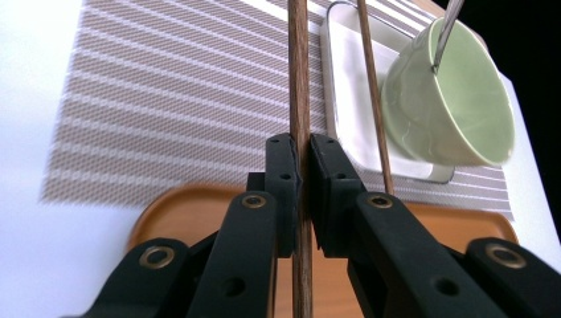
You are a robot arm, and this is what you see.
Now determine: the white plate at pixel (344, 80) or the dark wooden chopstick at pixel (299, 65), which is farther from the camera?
The white plate.
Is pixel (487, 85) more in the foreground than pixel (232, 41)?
No.
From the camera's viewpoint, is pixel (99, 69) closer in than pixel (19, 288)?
No.
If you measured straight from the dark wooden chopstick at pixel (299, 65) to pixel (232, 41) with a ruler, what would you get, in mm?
Approx. 98mm.
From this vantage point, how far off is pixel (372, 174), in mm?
Approx. 227mm.
